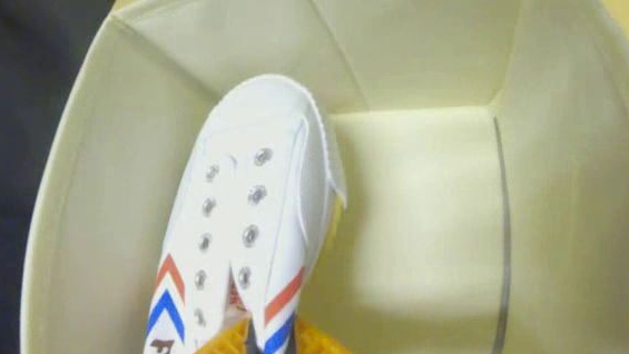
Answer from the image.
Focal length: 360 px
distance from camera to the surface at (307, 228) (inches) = 5.2
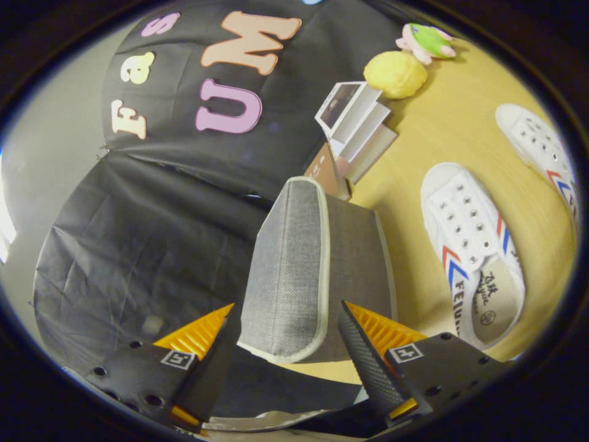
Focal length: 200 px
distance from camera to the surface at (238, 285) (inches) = 34.6
